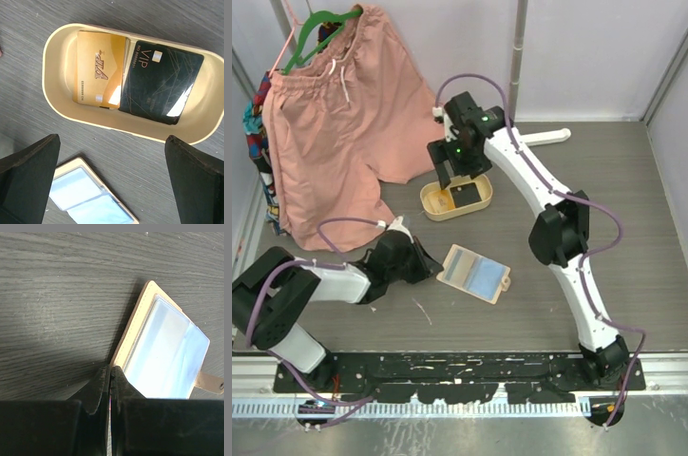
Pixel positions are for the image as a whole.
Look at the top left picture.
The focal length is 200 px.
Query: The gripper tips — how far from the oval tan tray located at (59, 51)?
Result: 0.133 metres
